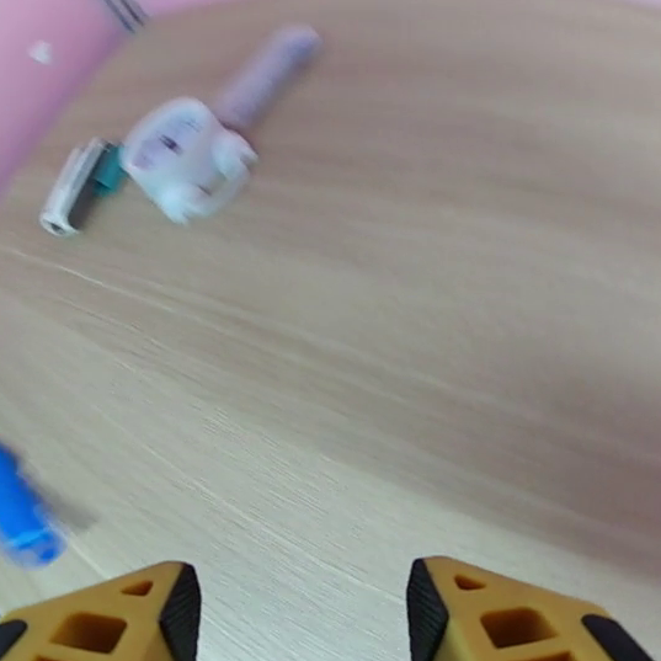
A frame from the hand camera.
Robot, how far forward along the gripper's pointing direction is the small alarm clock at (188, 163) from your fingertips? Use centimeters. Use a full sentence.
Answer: The forward offset of the small alarm clock at (188, 163) from the gripper's fingertips along the gripper's pointing direction is 33.3 cm.
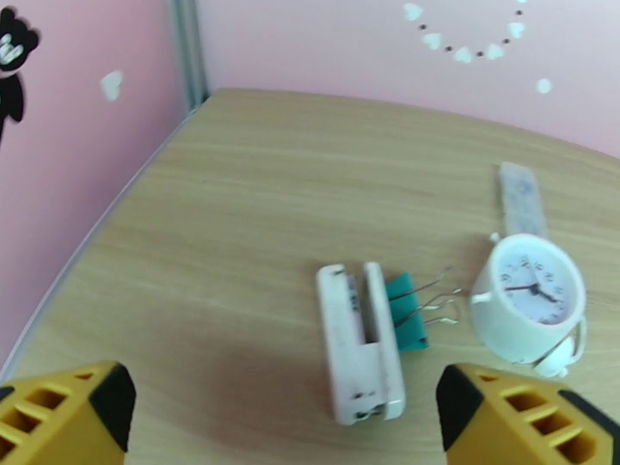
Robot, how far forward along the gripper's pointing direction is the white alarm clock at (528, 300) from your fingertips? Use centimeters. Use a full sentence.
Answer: The forward offset of the white alarm clock at (528, 300) from the gripper's fingertips along the gripper's pointing direction is 8.5 cm.
